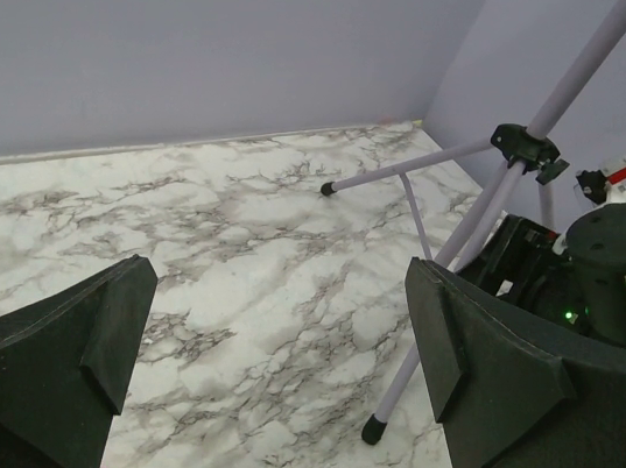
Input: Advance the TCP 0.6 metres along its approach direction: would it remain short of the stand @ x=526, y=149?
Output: No
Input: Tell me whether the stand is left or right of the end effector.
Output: I'd say right.
